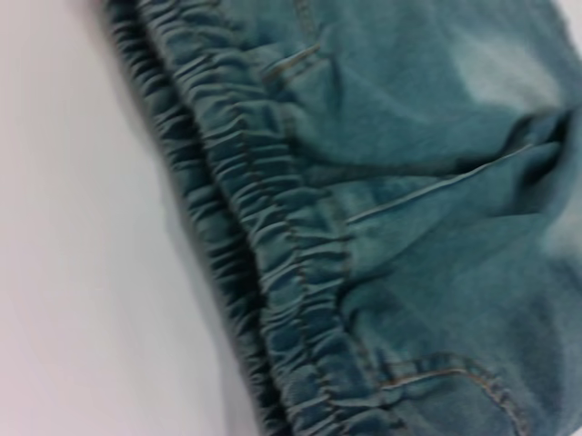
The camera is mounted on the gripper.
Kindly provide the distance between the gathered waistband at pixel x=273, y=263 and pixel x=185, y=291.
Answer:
3.6 centimetres
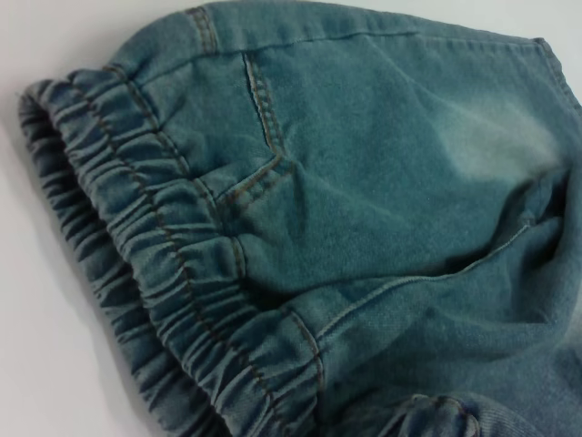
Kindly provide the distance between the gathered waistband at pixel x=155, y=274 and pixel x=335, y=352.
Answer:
7.7 centimetres
